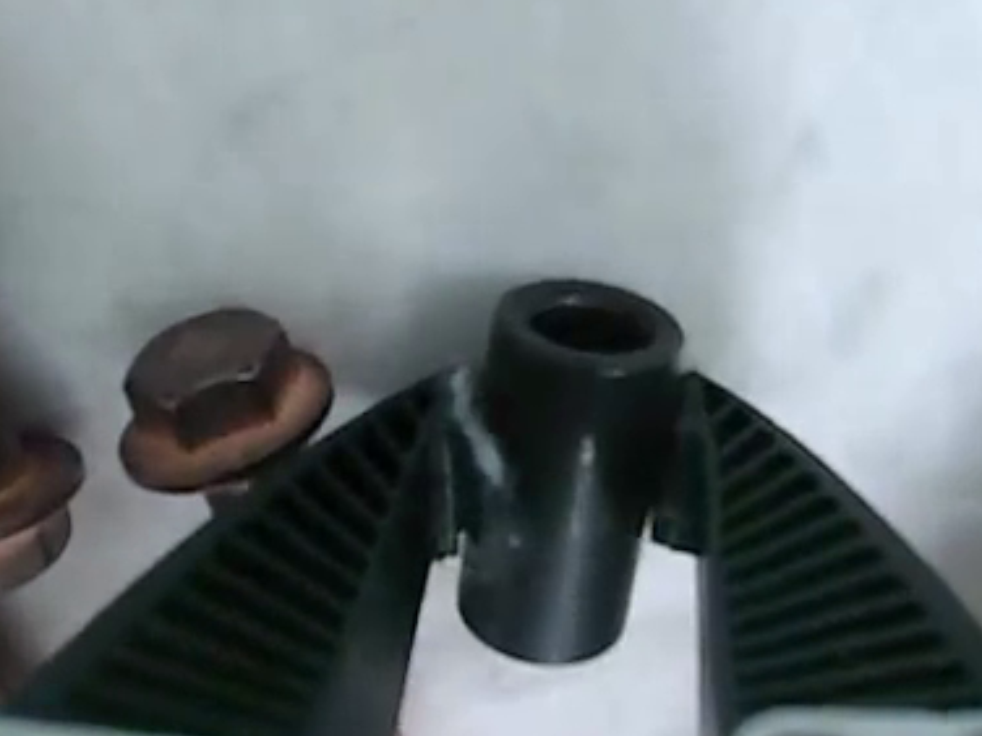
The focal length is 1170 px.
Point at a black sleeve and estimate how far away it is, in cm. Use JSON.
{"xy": [568, 499], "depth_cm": 10.3}
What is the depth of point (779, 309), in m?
0.112
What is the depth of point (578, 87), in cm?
10.4
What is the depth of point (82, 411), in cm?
11.8
